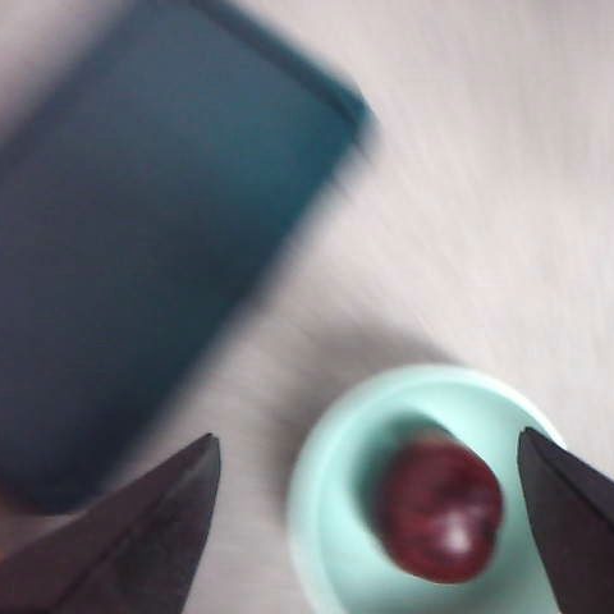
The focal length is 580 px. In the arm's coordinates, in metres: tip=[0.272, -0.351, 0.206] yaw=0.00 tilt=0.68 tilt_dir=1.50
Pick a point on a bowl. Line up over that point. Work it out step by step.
Bowl: at (338, 486)
Where the gripper would land: (356, 478)
Offset right in the picture: about -0.009 m
Offset up in the picture: about -0.003 m
Picture right, in the arm's axes = (cos(yaw), sin(yaw)) = (cos(0.00), sin(0.00)) = (1.000, 0.000)
Picture up, in the arm's axes = (-sin(yaw), cos(yaw)) = (0.000, 1.000)
Move = offset right * picture right + offset up * picture up = -0.009 * (1.000, 0.000) + (-0.003) * (0.000, 1.000) = (-0.009, -0.003) m
Goal = tip + move = (0.272, -0.351) + (-0.009, -0.003) = (0.263, -0.354) m
Length of the move = sqrt((-0.009)^2 + (-0.003)^2) = 0.009 m
Lined up to begin with (within 0.02 m)? 0.009 < 0.02, so yes
